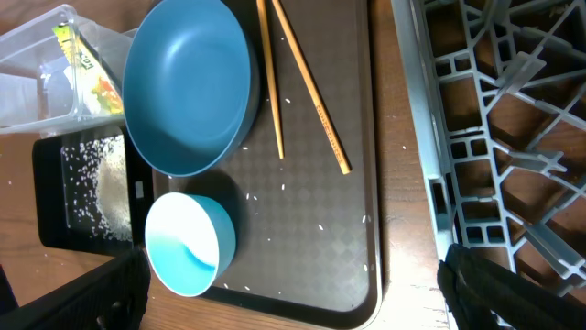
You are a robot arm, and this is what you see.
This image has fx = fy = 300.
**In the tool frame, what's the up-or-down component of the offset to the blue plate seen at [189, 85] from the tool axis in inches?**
0.2 in up

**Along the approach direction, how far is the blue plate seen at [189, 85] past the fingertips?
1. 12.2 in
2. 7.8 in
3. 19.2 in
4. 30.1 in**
1

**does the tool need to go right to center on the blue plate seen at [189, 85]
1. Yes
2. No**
2

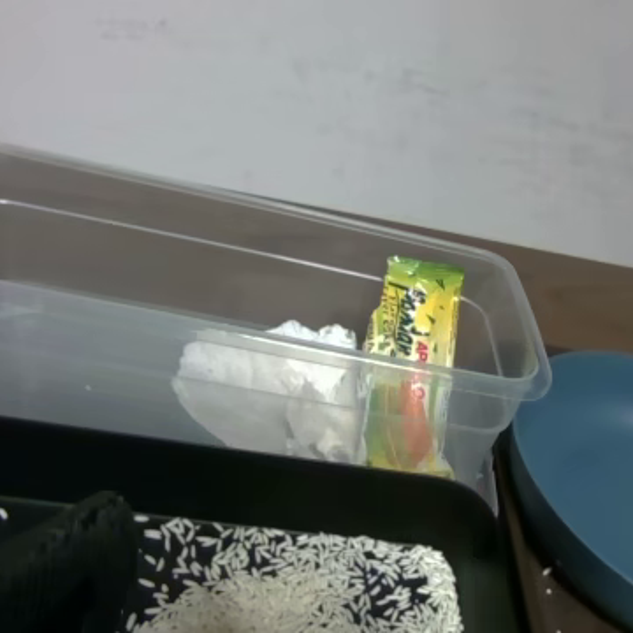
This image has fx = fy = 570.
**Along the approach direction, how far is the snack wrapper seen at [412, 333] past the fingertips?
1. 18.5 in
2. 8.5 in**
2

